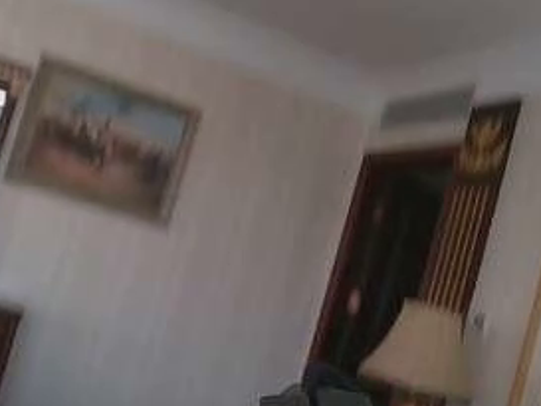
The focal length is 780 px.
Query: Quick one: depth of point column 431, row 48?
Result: 361.8 cm
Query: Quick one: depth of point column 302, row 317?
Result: 411.4 cm
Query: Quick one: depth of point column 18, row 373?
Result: 352.0 cm
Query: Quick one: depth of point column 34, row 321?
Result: 355.1 cm
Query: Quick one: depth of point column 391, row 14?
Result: 335.3 cm
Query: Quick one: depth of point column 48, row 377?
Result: 357.6 cm
